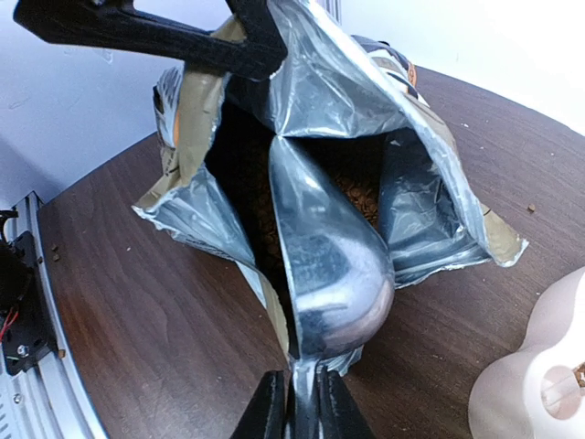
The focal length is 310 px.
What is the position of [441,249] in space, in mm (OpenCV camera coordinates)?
(69, 15, 136)

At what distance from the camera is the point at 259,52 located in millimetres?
99

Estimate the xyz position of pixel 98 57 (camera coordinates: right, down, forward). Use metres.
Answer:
(-0.307, -0.248, 0.367)

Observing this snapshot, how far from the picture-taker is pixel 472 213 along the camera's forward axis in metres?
0.096

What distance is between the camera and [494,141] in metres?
0.353

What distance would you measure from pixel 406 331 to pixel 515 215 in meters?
0.178

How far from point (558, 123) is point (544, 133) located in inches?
3.07

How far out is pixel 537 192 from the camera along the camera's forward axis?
282mm

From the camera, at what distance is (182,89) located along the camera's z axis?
0.106m

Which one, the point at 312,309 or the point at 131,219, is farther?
the point at 131,219

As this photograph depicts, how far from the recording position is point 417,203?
0.166 m

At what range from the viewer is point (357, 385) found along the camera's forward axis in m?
0.182

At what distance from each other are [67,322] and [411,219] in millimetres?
302

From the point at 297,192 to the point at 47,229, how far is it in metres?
0.386

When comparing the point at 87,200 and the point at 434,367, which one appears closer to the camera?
the point at 434,367

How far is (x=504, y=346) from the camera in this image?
181 mm

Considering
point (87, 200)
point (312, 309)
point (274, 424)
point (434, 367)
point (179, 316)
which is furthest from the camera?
point (87, 200)
